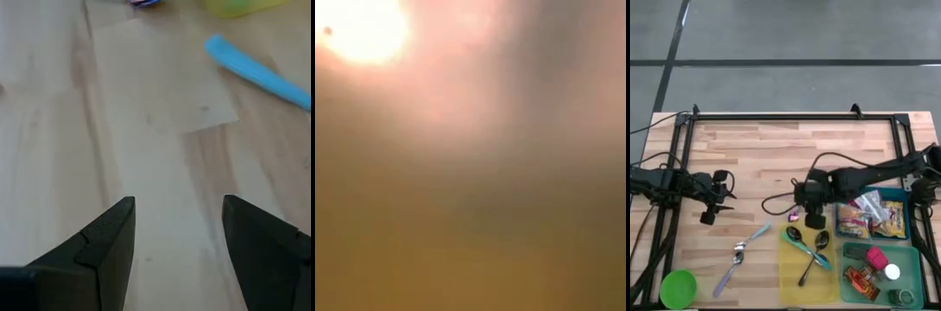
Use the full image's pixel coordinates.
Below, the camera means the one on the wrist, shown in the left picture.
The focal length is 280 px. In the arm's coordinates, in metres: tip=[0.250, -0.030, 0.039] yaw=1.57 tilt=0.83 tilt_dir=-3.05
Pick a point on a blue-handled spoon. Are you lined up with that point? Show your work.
Blue-handled spoon: pixel (282, 82)
Going straight down, the gripper lands at: (183, 237)
Error right in the image ≈ 0.072 m
Error up in the image ≈ 0.099 m
Image right, in the arm's axes = (cos(yaw), sin(yaw)) = (cos(1.57), sin(1.57)) = (0.001, 1.000)
Image up, in the arm's axes = (-sin(yaw), cos(yaw)) = (-1.000, 0.001)
Move = error right × image right + error up × image up = 0.072 × (0.001, 1.000) + 0.099 × (-1.000, 0.001) = (-0.099, 0.072) m
New position = tip + move = (0.250, -0.030) + (-0.099, 0.072) = (0.151, 0.042) m
Length of the move = √((-0.099)² + 0.072²) = 0.122 m
Lined up (within 0.02 m)? 0.122 ≥ 0.02, so no
